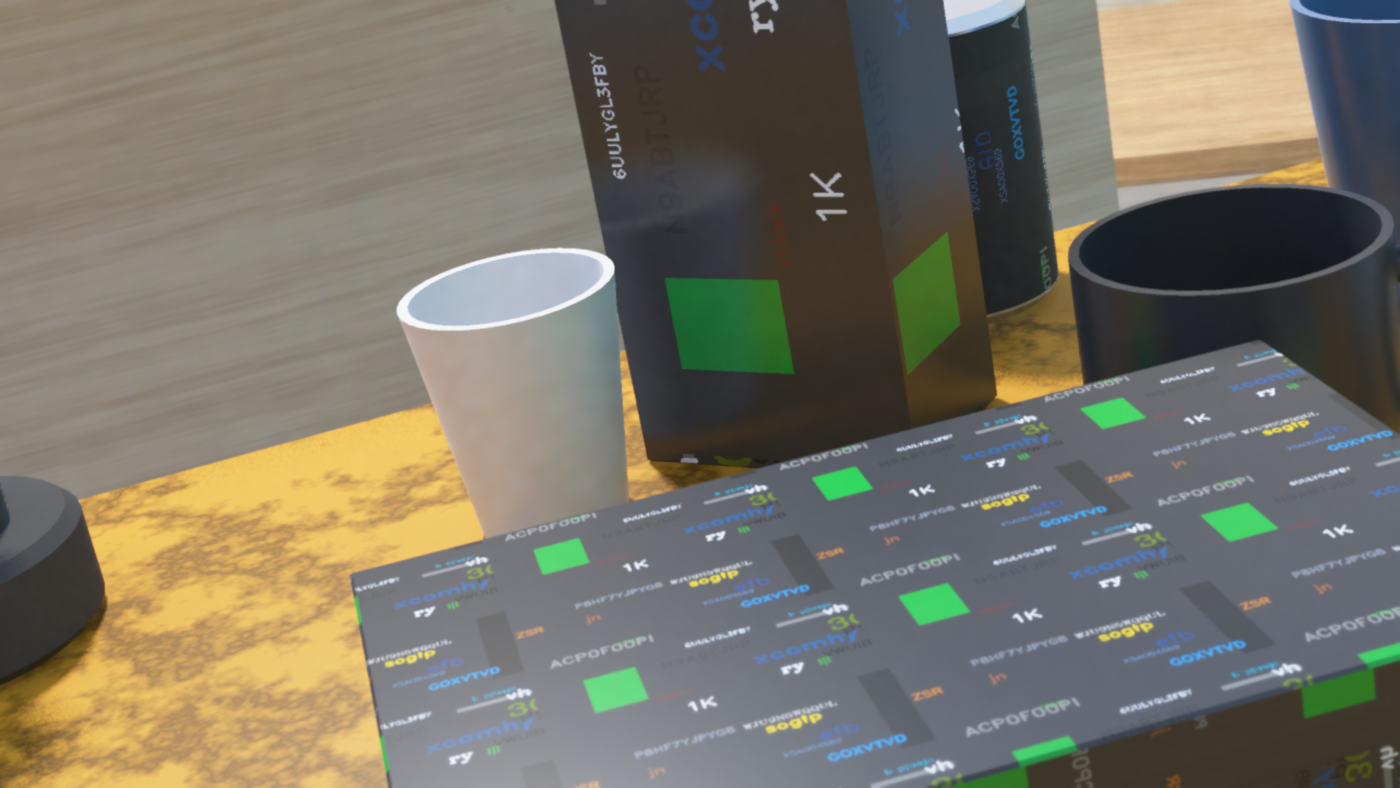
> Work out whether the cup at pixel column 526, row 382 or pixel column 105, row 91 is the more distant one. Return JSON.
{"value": "pixel column 105, row 91"}
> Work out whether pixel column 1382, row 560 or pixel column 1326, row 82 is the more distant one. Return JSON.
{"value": "pixel column 1326, row 82"}
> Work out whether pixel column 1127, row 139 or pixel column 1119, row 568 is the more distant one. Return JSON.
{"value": "pixel column 1127, row 139"}
